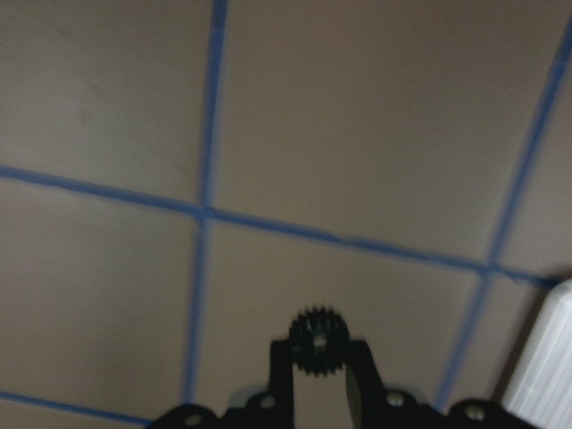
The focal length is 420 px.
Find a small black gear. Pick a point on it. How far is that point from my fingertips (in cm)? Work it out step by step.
Where the fingertips would meet: pixel (318, 364), depth ≈ 16.0 cm
Small black gear: pixel (318, 332), depth ≈ 15.3 cm
Forward = object depth - fingertip depth = 15.3 - 16.0 = -0.7 cm
Right of the fingertips ≈ 0.0 cm
Down from the fingertips ≈ -1.4 cm
Distance = √(forward² + right² + down²) = √((-0.7)² + 0.0² + (-1.4)²) = 1.6 cm
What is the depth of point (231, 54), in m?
0.30
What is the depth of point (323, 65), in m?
0.30
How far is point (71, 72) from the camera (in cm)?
30.7
